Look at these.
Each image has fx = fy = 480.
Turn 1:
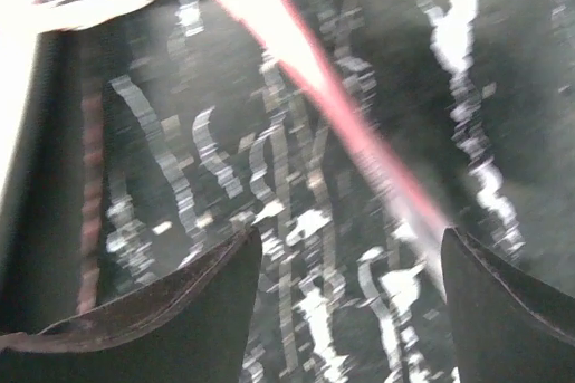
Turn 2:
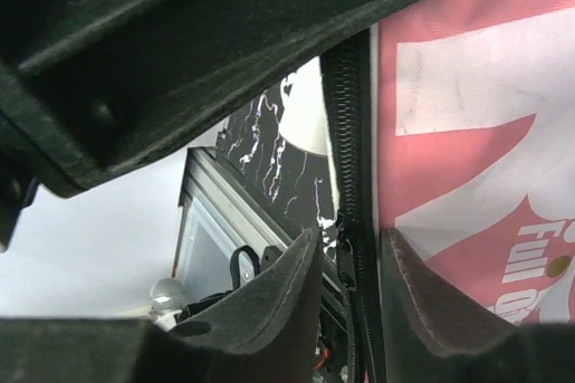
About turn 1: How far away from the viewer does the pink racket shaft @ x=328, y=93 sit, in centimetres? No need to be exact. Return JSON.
{"result_cm": 18}

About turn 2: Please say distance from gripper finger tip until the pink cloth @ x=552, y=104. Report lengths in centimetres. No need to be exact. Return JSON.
{"result_cm": 7}

